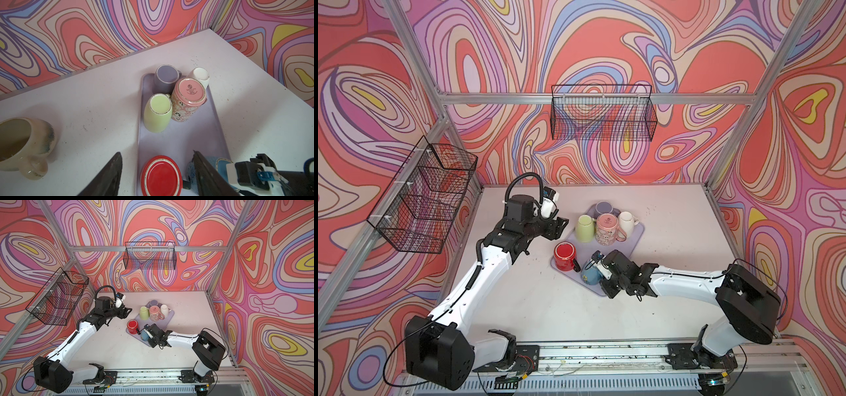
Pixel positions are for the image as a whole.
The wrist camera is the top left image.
To reach the blue mug at (220, 165), the hand has to go right.
To bring the jaws onto the red mug at (161, 176) vertically in the wrist view, the gripper should travel 143 mm down.
From the lens, the red mug at (161, 176) is about 217 mm away.
In the tool frame, the up-or-down offset from the tool line to the blue mug at (220, 165) is 135 mm down.
